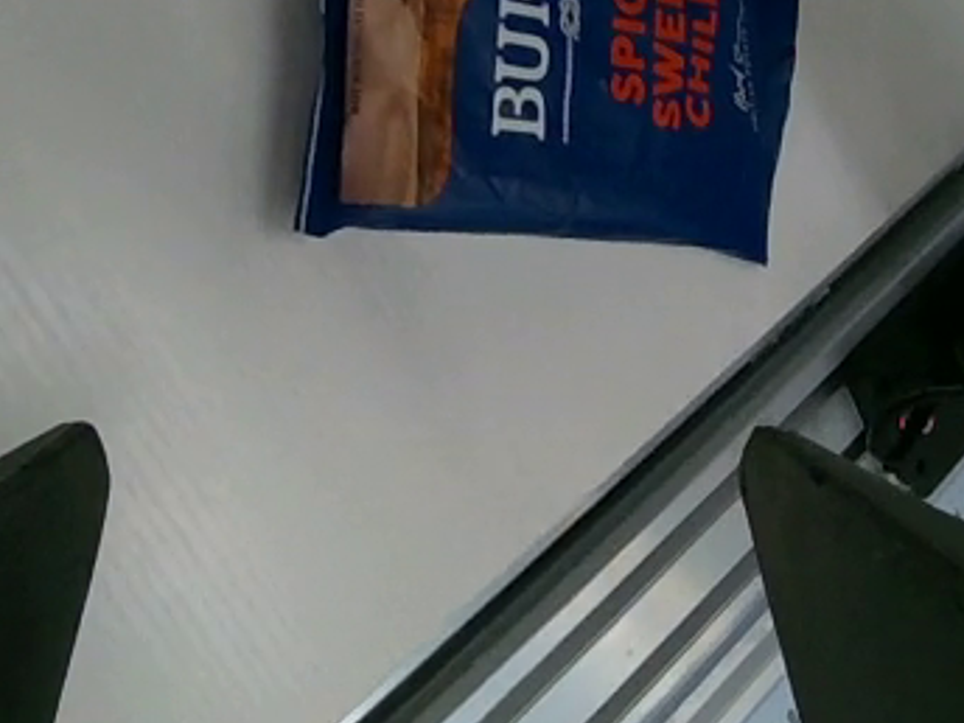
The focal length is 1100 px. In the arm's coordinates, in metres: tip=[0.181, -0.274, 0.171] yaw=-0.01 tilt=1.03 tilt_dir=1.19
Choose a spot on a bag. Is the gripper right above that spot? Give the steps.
Bag: at (561, 46)
Going straight down, the gripper lands at: (119, 417)
Error right in the picture ≈ 0.124 m
Error up in the picture ≈ 0.112 m
Picture right, in the arm's axes = (cos(yaw), sin(yaw)) = (cos(-0.01), sin(-0.01)) = (1.000, -0.010)
Picture up, in the arm's axes = (-sin(yaw), cos(yaw)) = (0.010, 1.000)
Move = error right × picture right + error up × picture up = 0.124 × (1.000, -0.010) + 0.112 × (0.010, 1.000) = (0.125, 0.111) m
New position = tip + move = (0.181, -0.274) + (0.125, 0.111) = (0.306, -0.163) m
Distance to move = √(0.125² + 0.111²) = 0.167 m
Lined up (within 0.02 m)? 0.167 ≥ 0.02, so no
